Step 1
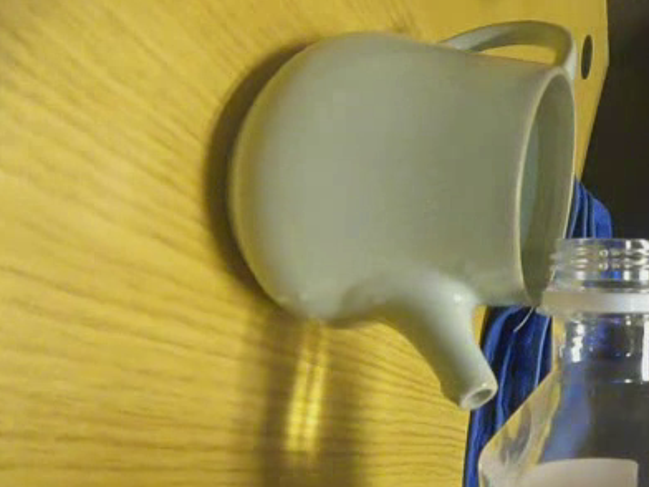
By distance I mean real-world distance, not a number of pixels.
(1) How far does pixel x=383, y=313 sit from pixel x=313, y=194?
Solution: 0.9 in
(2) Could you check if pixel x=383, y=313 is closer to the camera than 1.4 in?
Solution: nope
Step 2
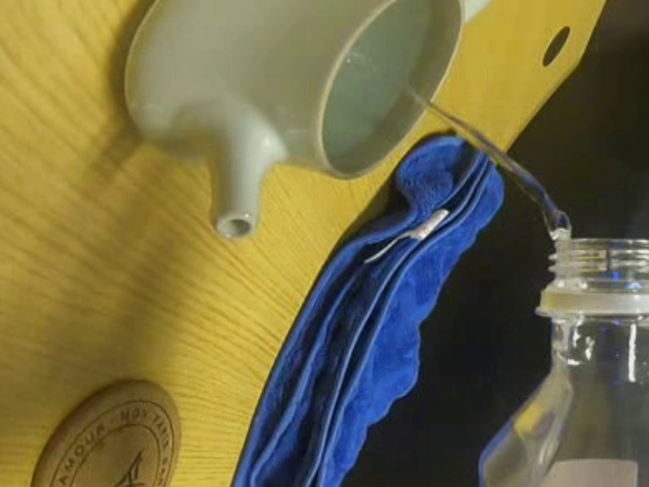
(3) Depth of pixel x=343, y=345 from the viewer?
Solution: 10.9 in
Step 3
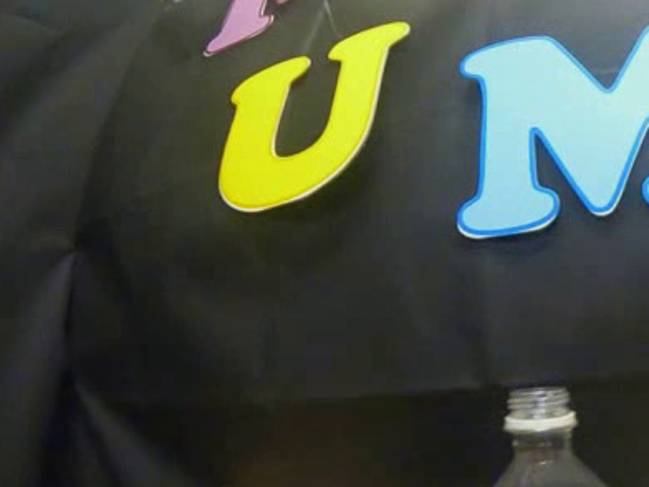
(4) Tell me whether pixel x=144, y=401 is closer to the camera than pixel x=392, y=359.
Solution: nope
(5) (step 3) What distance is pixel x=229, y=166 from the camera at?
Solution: 34.6 in
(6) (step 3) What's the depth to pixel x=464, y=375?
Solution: 21.9 in
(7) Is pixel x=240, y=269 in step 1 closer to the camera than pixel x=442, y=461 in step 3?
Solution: yep
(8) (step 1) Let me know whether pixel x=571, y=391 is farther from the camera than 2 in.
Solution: yep
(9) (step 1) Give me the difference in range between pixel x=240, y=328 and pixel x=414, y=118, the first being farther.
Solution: 1.0 in
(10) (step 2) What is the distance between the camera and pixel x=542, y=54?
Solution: 19.7 in
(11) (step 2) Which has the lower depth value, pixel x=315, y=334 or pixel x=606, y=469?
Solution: pixel x=606, y=469
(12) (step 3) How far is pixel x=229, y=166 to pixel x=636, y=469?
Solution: 30.5 in
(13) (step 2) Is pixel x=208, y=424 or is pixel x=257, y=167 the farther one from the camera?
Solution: pixel x=208, y=424
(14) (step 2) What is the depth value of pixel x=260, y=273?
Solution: 8.9 in
